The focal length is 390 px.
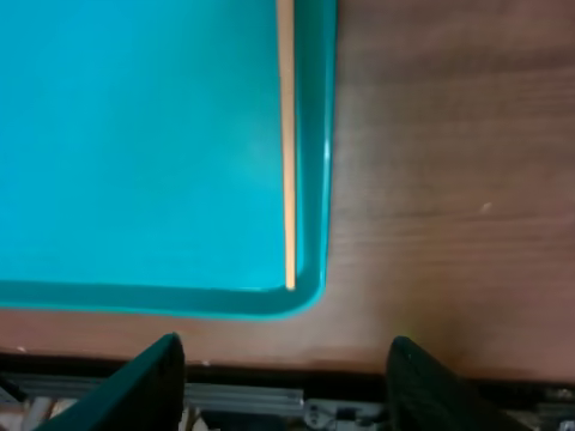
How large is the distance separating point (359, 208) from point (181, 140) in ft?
0.34

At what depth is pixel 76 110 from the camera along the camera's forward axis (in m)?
0.19

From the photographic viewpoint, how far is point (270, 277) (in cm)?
26.3

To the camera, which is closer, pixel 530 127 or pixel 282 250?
pixel 530 127

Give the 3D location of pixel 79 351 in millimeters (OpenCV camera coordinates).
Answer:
(-199, 130, 369)

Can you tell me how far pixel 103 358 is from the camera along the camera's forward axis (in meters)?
0.37

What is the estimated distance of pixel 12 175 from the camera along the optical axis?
21.8 cm

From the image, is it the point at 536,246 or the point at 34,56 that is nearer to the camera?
the point at 34,56

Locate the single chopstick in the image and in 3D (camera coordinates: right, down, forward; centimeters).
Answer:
[285, 144], at (-0.1, -3.4, 18.7)

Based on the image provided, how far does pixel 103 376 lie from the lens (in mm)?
376

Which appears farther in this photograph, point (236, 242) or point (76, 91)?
point (236, 242)

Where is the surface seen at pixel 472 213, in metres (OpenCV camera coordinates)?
(0.102, -0.001, 0.215)

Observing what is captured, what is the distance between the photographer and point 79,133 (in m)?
0.20

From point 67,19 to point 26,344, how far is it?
33.3cm

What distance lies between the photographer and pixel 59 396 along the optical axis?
0.40 metres

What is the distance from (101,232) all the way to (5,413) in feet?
1.12

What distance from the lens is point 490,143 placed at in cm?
18.3
